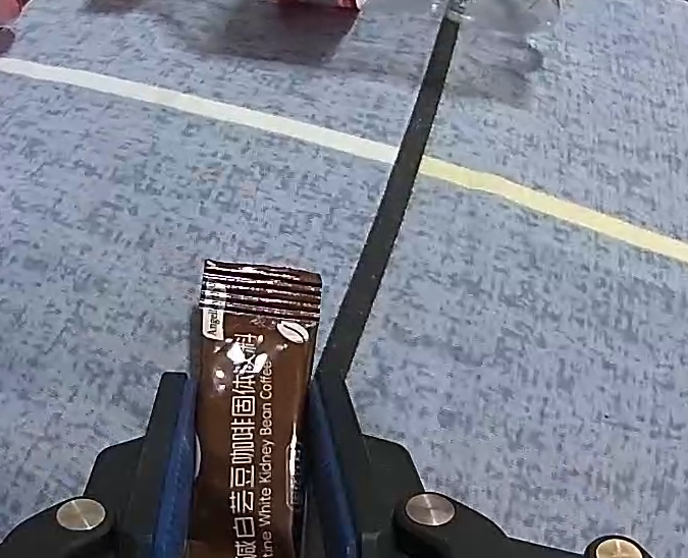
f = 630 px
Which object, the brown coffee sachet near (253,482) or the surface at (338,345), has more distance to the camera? That would be the surface at (338,345).
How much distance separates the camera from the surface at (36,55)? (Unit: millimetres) About 185 millimetres from the camera.
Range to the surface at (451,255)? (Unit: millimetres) It's 149 millimetres away.
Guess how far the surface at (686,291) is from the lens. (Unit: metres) Roughly 0.147 metres.
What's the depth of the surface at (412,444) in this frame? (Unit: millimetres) 123 millimetres from the camera.
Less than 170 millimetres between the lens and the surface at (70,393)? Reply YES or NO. YES
